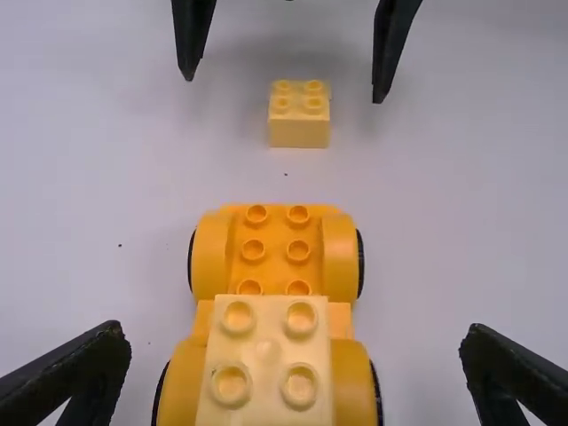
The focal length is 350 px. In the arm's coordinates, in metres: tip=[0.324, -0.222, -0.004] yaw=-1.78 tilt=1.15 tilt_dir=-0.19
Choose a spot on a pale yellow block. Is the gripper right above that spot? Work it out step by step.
Pale yellow block: at (267, 358)
Going straight down, the gripper lands at: (293, 342)
Offset right in the picture ≈ -0.007 m
Offset up in the picture ≈ -0.007 m
Picture right, in the arm's axes = (cos(yaw), sin(yaw)) = (cos(-1.78), sin(-1.78)) = (-0.208, -0.978)
Picture up, in the arm's axes = (-sin(yaw), cos(yaw)) = (0.978, -0.208)
Move = offset right × picture right + offset up × picture up = -0.007 × (-0.208, -0.978) + (-0.007) × (0.978, -0.208) = (-0.005, 0.008) m
New position = tip + move = (0.324, -0.222) + (-0.005, 0.008) = (0.319, -0.214) m
Length of the move = √((-0.005)² + 0.008²) = 0.009 m
Lined up (within 0.02 m)? 0.009 < 0.02, so yes
